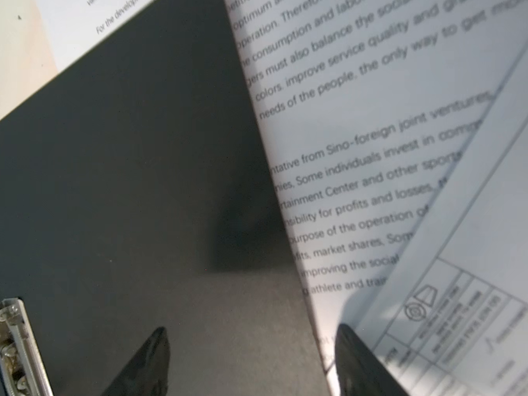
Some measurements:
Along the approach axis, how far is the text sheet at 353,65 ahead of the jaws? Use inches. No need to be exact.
About 1 in
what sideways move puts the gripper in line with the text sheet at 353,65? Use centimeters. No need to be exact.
Right: 4 cm
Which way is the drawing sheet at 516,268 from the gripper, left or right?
Right
